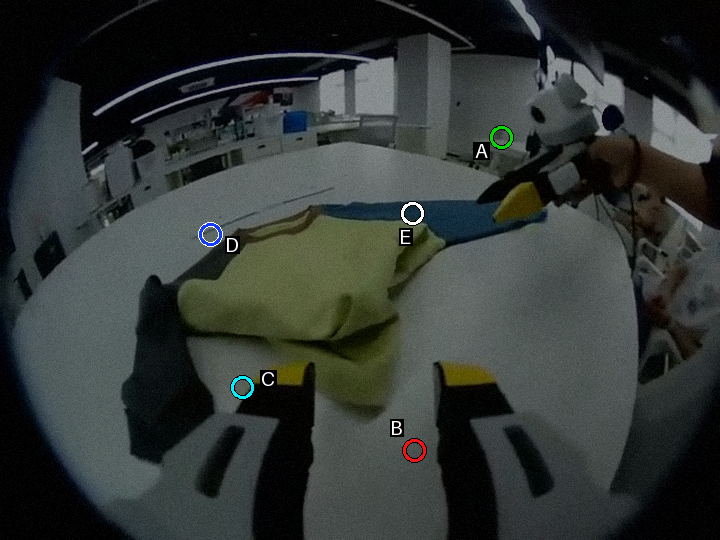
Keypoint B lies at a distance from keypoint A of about 3373 millimeters.
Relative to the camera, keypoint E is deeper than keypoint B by 247 millimeters.
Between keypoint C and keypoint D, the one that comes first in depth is keypoint C.
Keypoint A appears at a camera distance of 2432 millimeters.
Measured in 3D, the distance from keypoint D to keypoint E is 332 millimeters.
